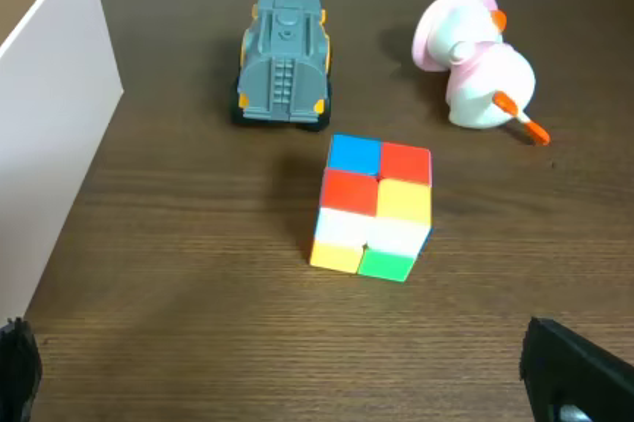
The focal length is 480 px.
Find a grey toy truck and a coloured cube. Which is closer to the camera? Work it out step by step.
Grey toy truck: pixel (284, 56), depth ≈ 26.1 cm
Coloured cube: pixel (374, 207), depth ≈ 21.0 cm
Comparison: 21.0 < 26.1
Closer: coloured cube
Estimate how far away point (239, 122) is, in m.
0.31
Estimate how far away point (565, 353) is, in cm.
7.9
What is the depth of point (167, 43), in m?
0.37
